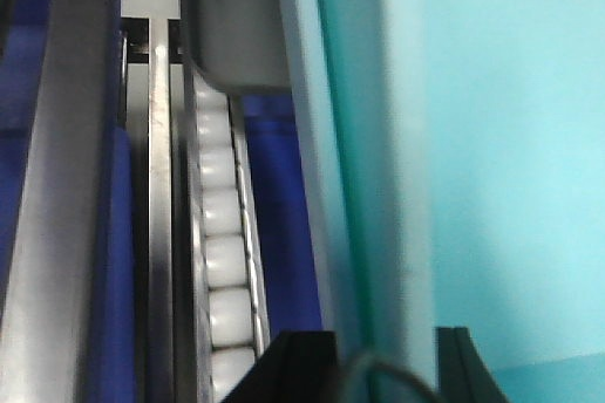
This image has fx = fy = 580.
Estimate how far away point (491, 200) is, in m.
0.194
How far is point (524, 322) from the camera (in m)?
0.201
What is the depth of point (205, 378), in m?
0.314
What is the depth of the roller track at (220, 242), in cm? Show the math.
Real size ≈ 3.7 cm
Opposite edges: (194, 244), (257, 241)
Size in the image = √((257 - 194)² + (244 - 241)²) = 63 px
Distance = focal length · real size / size in the image = 580 · 3.7 / 63 = 34.1 cm
